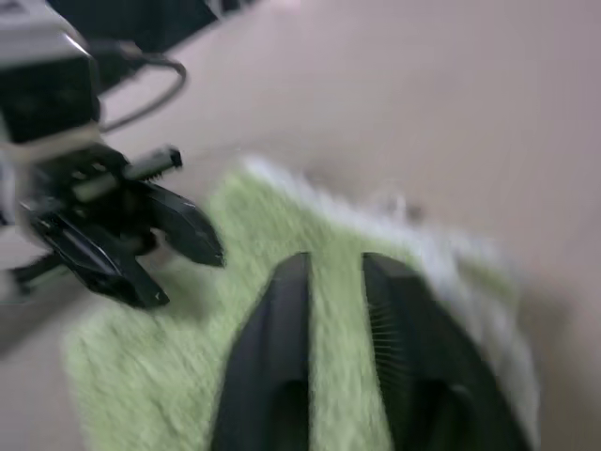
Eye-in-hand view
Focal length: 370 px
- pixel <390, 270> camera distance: 3 inches
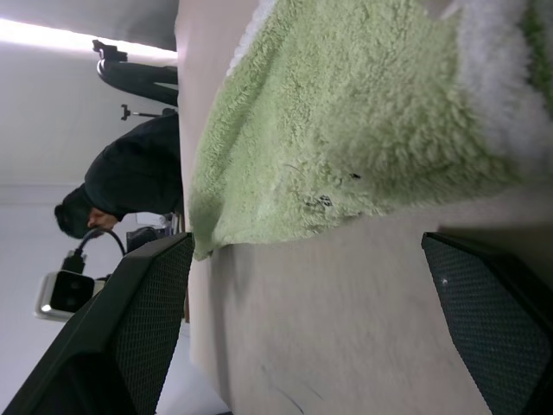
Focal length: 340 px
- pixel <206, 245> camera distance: 13 inches
